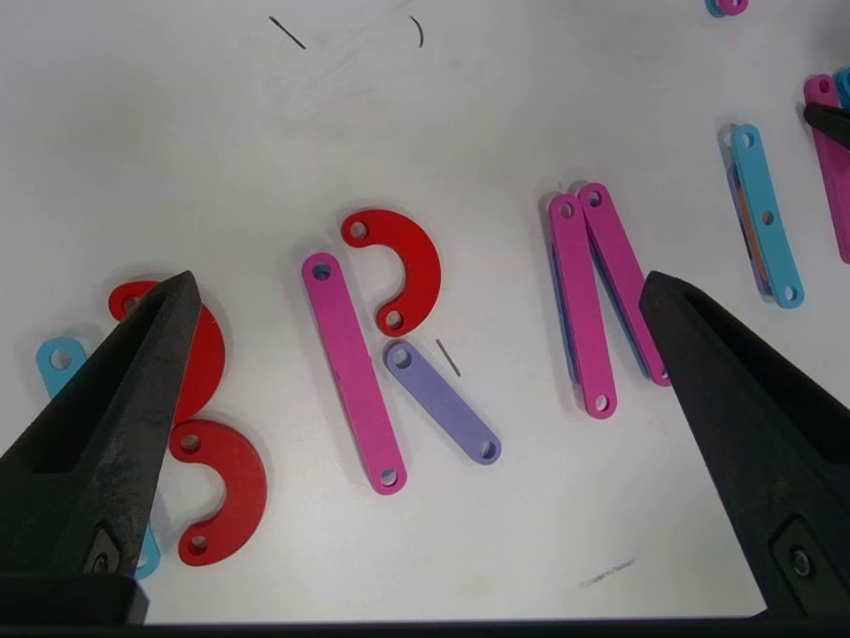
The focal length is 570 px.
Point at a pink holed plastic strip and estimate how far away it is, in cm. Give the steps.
Location: (339, 330)
Edge pixels: (314, 254), (392, 492)
Size in pixels = √((392 − 314)² + (492 − 254)²) = 250 px
True size ≈ 13.1 cm
Distance from the camera = focal length × true size / size in pixels = 570 × 13.1 / 250 = 29.9 cm
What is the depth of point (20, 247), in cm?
26.6
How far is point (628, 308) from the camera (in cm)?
33.3
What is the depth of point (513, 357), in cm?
32.7
